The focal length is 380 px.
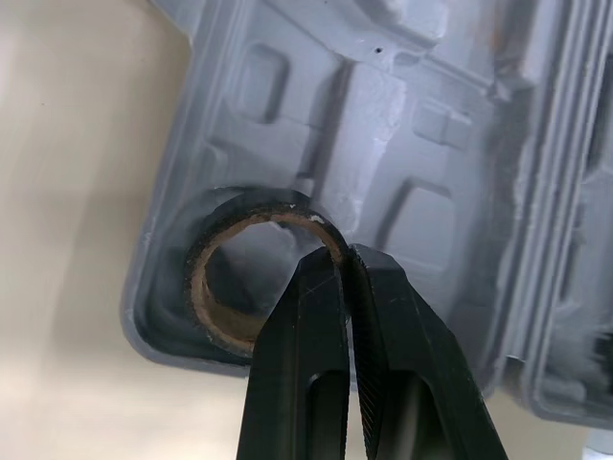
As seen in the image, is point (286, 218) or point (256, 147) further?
point (256, 147)

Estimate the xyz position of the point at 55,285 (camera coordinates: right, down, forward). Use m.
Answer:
(-0.066, 0.015, 0.098)

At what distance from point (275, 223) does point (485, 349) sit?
0.277 feet

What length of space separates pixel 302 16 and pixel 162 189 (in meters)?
0.068

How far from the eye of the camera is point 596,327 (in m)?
0.160

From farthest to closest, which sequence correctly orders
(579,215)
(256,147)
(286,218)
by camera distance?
(579,215)
(256,147)
(286,218)

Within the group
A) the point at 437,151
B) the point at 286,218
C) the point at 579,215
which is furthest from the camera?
the point at 579,215

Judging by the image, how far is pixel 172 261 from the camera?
99mm

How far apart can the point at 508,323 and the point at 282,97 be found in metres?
0.107

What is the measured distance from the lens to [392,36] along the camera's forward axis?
0.123 m

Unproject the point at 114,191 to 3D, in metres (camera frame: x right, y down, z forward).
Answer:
(-0.052, -0.010, 0.101)

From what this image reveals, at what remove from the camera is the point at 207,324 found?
0.084 meters

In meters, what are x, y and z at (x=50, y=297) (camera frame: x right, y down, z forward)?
(-0.067, 0.018, 0.097)

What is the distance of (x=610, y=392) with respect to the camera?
0.509ft

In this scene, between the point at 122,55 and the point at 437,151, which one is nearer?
the point at 122,55

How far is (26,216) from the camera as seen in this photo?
9.6 centimetres

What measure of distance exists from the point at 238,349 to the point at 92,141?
6.7 cm

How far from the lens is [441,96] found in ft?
0.432

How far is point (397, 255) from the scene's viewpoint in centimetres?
12.5

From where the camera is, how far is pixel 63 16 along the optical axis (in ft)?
0.319

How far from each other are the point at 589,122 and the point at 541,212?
39mm

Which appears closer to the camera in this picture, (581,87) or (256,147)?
(256,147)

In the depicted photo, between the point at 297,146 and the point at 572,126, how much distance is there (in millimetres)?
104
